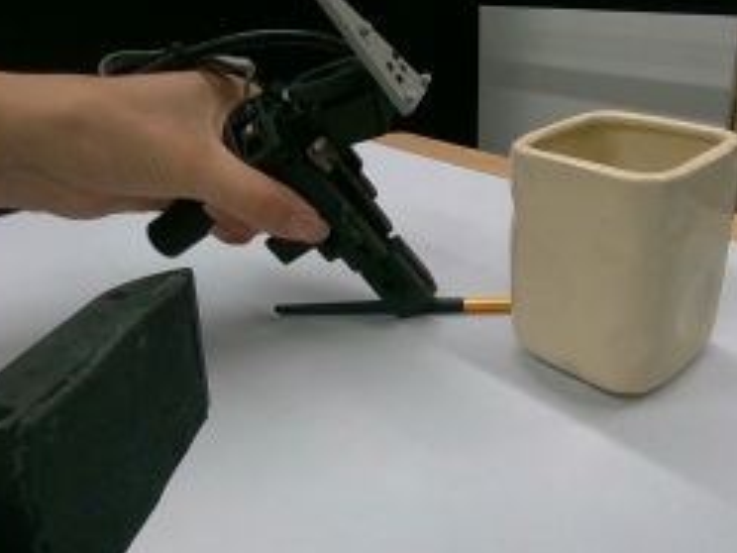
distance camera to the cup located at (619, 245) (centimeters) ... 24.0
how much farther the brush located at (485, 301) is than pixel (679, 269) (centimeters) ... 11.3
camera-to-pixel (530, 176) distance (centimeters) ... 26.6
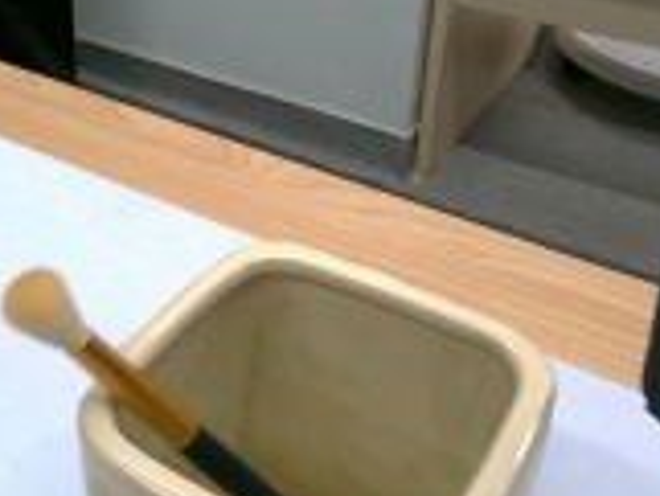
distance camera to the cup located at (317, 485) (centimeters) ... 25.8
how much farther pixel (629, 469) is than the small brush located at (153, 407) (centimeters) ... 13.4
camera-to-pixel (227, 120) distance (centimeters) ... 171.5
